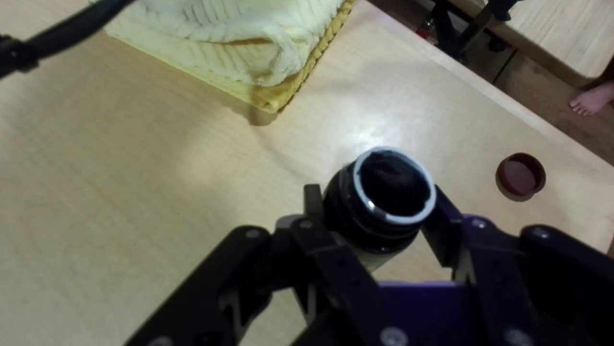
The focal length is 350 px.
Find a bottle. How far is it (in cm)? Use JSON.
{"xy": [353, 223], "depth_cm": 14.4}
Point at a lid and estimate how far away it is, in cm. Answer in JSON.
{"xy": [520, 177], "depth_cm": 33.0}
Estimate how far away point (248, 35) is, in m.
0.286
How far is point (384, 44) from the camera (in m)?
0.363
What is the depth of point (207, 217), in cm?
29.4
